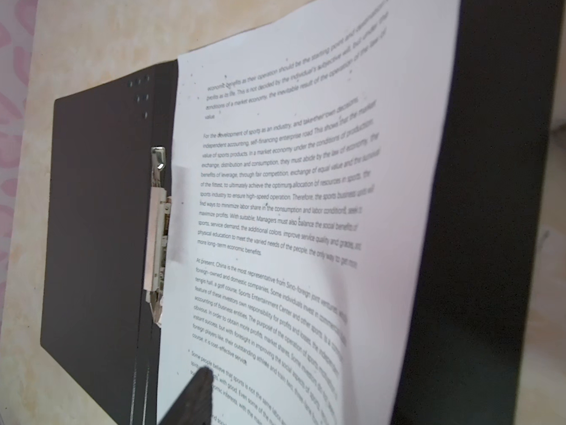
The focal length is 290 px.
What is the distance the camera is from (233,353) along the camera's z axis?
0.183 meters

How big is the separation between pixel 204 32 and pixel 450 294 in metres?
0.227

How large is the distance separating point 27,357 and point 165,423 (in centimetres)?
51.5

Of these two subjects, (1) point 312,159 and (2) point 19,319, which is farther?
(2) point 19,319

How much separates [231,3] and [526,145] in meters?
0.195

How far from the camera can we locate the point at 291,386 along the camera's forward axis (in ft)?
0.519

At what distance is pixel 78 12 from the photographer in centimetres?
35.3

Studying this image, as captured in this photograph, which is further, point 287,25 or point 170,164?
point 170,164

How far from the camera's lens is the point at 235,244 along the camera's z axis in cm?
18.6

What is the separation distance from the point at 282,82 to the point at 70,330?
352mm

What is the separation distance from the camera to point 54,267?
0.361 m

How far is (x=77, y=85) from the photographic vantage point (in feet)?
1.129

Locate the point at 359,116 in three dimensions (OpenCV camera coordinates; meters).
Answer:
(0.038, -0.044, 0.143)

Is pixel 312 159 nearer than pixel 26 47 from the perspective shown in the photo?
Yes

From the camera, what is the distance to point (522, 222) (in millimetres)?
107

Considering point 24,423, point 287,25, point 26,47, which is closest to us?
point 287,25

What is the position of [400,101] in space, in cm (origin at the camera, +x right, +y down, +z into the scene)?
(5.4, -4.7, 13.2)

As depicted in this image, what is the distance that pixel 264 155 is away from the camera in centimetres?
17.7

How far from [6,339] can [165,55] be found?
0.542m

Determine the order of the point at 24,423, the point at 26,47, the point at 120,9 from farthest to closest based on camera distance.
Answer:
the point at 26,47 → the point at 24,423 → the point at 120,9

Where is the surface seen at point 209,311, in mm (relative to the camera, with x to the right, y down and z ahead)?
(-51, 65, 197)

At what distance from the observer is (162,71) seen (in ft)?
0.795

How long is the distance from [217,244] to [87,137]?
23.4cm
